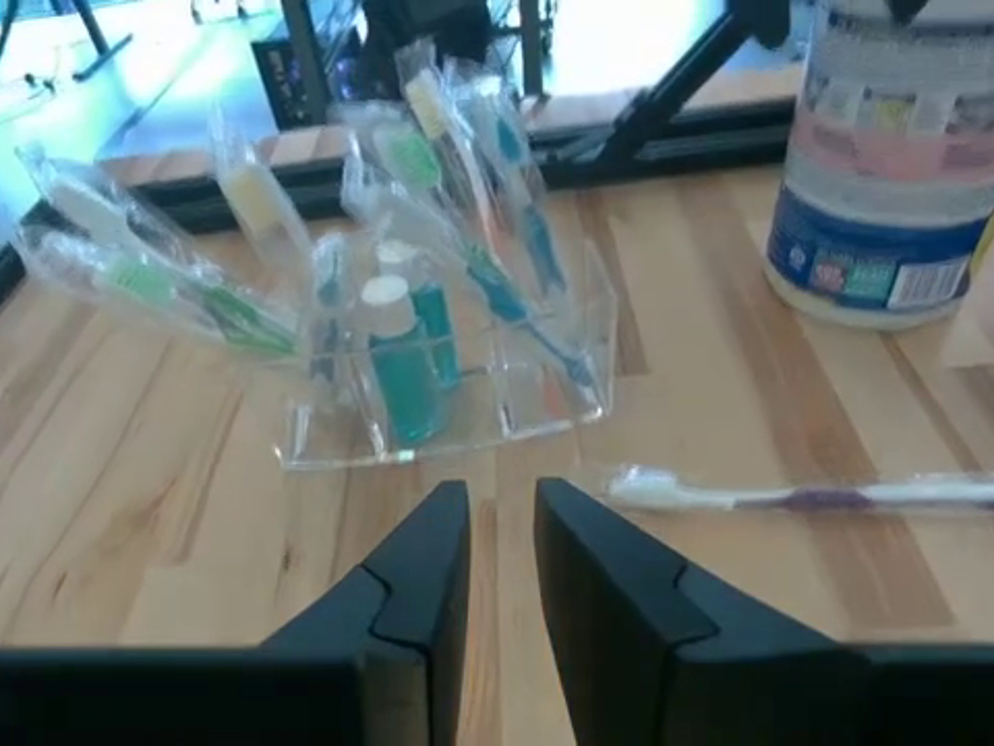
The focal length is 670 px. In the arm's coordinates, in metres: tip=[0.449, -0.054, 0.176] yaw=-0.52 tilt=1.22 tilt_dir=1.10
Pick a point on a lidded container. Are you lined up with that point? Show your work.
Lidded container: pixel (897, 154)
Spot straight below the gripper: below the picture
Offset right in the picture: about 0.189 m
Offset up in the picture: about 0.227 m
Picture right, in the arm's axes = (cos(yaw), sin(yaw)) = (cos(-0.52), sin(-0.52)) = (0.868, -0.497)
Picture up, in the arm's axes = (-sin(yaw), cos(yaw)) = (0.497, 0.868)
Move = offset right * picture right + offset up * picture up = 0.189 * (0.868, -0.497) + 0.227 * (0.497, 0.868) = (0.277, 0.103) m
Goal = tip + move = (0.449, -0.054) + (0.277, 0.103) = (0.726, 0.049) m
Distance to move = sqrt(0.277^2 + 0.103^2) = 0.296 m
Lined up (within 0.02 m)? 0.296 >= 0.02, so no
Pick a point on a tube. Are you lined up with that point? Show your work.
Tube: pixel (402, 353)
Spot straight below the gripper: below the picture
Offset right in the picture: about -0.047 m
Offset up in the picture: about 0.181 m
Picture right, in the arm's axes = (cos(yaw), sin(yaw)) = (cos(-0.52), sin(-0.52)) = (0.868, -0.497)
Picture up, in the arm's axes = (-sin(yaw), cos(yaw)) = (0.497, 0.868)
Move = offset right * picture right + offset up * picture up = -0.047 * (0.868, -0.497) + 0.181 * (0.497, 0.868) = (0.049, 0.180) m
Goal = tip + move = (0.449, -0.054) + (0.049, 0.180) = (0.498, 0.126) m
Distance to move = sqrt(0.049^2 + 0.180^2) = 0.187 m
Lined up (within 0.02 m)? 0.187 >= 0.02, so no
